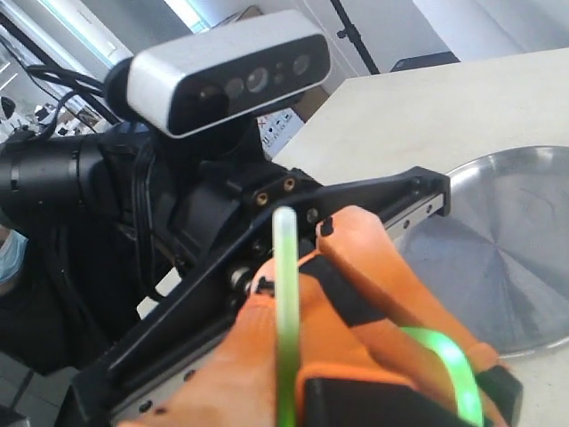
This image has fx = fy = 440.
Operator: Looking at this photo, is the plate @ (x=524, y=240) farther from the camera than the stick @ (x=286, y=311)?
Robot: Yes
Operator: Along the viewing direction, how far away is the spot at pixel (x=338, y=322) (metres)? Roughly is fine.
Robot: 0.09 m
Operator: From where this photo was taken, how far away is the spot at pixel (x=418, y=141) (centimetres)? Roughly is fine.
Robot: 65 cm
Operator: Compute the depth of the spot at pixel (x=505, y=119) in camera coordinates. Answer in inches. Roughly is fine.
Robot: 22 in
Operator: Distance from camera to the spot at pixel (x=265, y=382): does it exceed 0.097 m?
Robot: No
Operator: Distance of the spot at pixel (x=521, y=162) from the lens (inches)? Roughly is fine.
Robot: 19 in
